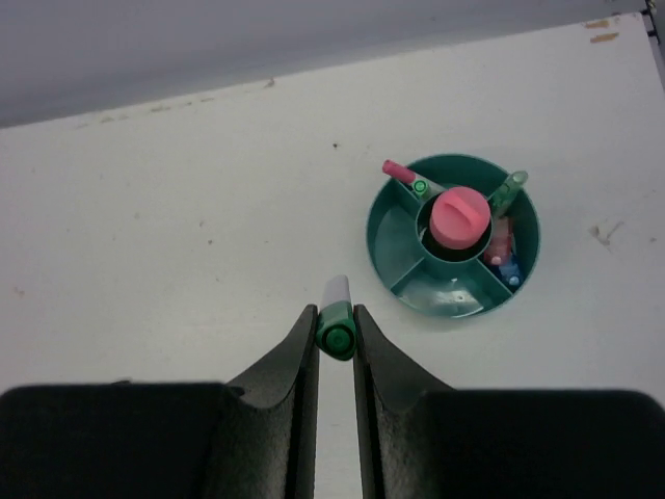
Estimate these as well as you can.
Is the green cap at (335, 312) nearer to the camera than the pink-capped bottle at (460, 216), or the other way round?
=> green cap
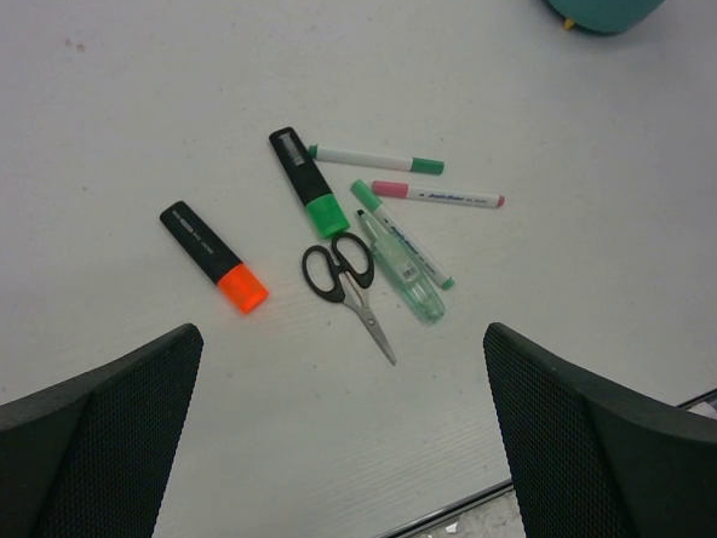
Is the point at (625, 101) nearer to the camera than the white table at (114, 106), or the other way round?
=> white table at (114, 106)
